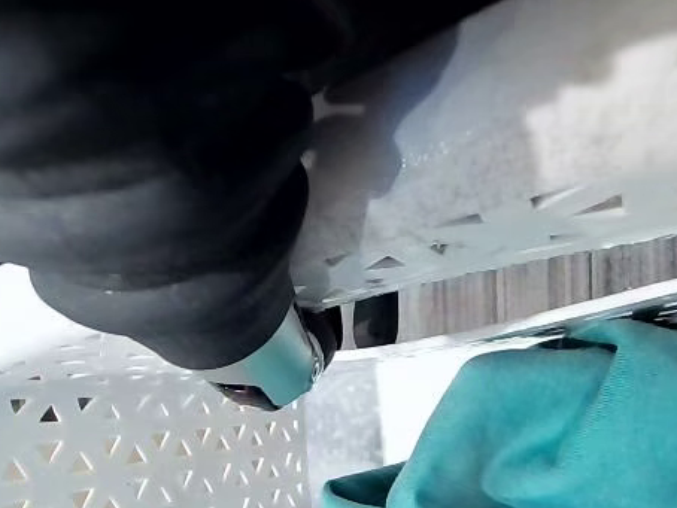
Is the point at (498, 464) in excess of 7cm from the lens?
Yes.
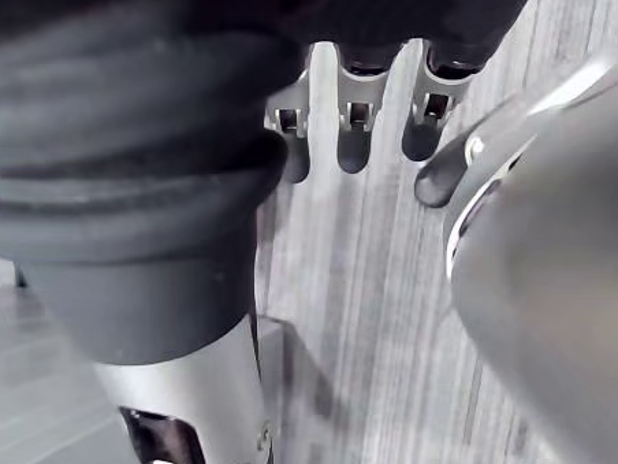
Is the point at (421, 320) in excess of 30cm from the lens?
Yes.
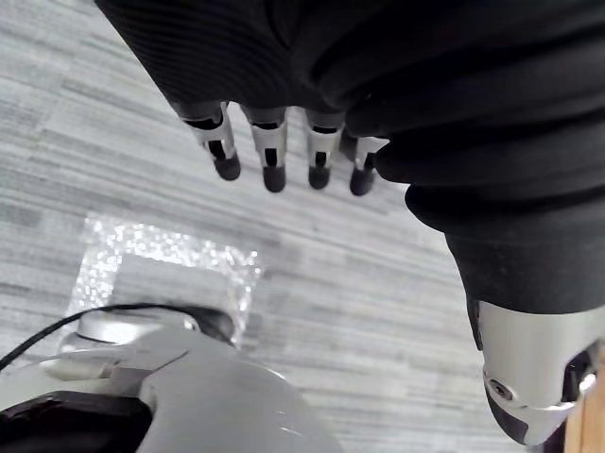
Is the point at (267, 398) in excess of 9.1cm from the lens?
Yes.
